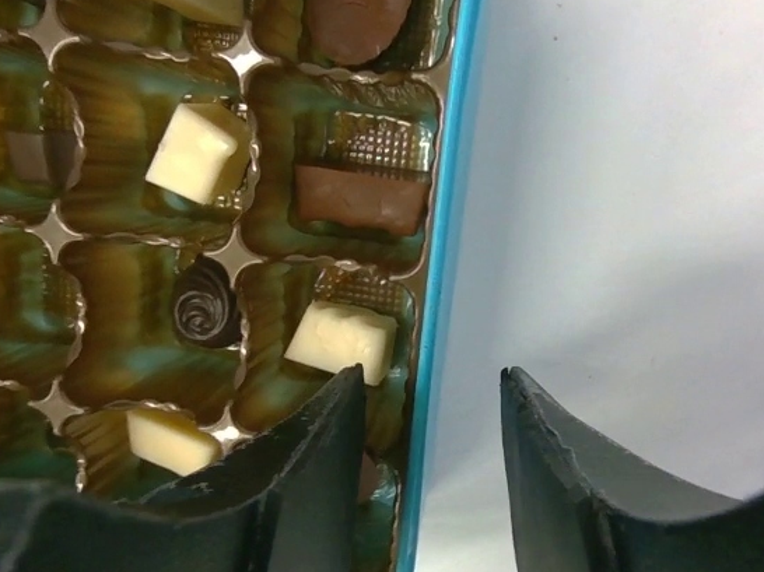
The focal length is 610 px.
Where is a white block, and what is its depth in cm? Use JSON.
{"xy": [195, 150], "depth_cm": 14.4}
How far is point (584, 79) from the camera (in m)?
0.170
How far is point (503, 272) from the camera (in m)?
0.183
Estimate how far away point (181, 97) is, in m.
0.155
